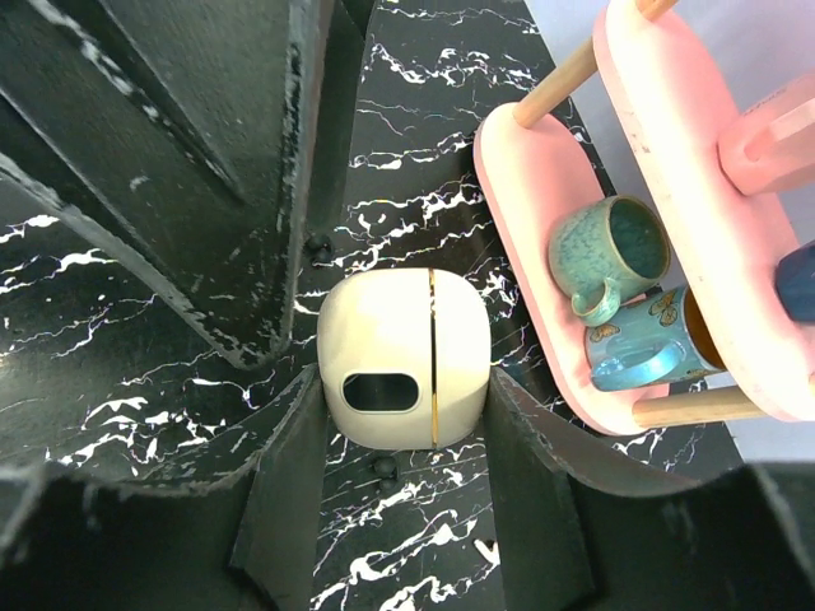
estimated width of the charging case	4.3 cm
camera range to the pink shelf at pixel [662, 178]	37.8 cm
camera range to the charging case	11.8 cm
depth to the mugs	45.4 cm
